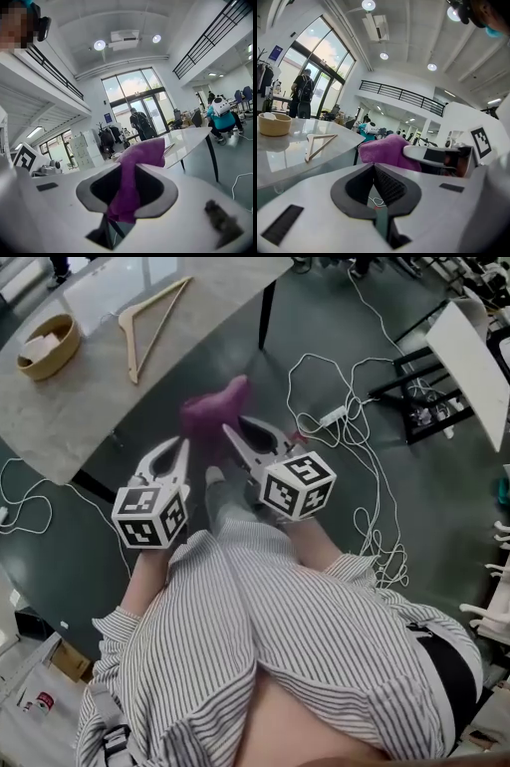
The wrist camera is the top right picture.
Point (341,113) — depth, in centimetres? 396.9
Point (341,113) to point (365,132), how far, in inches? 114.0
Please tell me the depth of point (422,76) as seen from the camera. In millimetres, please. 4572
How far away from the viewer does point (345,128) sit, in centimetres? 98.3
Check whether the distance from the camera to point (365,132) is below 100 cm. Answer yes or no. No.
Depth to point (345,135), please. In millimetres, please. 732
